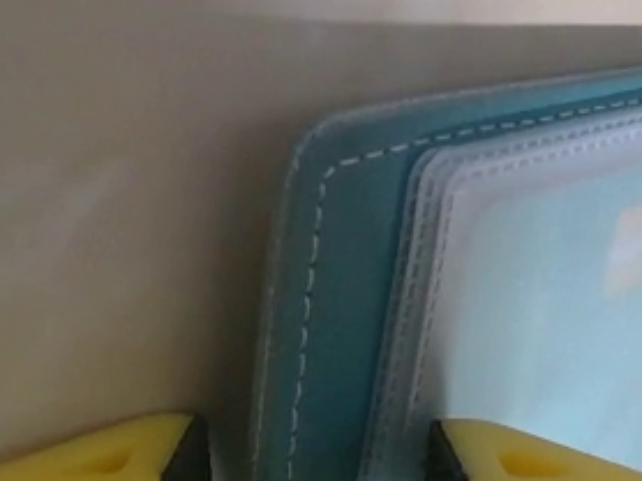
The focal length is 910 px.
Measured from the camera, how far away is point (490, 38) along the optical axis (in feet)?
0.309

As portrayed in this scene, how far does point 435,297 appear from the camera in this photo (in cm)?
9.0

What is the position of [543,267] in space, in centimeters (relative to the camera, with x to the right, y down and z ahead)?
(2.4, 0.3, 10.0)

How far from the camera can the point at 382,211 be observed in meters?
0.082

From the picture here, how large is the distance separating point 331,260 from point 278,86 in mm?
16

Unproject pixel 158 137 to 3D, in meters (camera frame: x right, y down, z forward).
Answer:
(-0.014, -0.009, 0.078)

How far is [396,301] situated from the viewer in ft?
0.287

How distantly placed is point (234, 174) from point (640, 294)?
0.194 feet

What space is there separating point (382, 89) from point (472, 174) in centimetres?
1.2

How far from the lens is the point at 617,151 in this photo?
101mm

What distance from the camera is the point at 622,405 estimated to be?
0.408 ft

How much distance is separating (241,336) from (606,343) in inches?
1.91

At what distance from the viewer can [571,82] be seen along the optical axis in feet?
0.321

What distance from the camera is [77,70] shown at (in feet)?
0.233

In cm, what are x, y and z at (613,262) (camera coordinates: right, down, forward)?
(3.5, 0.2, 10.9)

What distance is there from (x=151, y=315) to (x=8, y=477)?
0.018 meters

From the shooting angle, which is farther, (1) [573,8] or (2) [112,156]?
(1) [573,8]

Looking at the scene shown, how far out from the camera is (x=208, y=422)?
0.096 meters
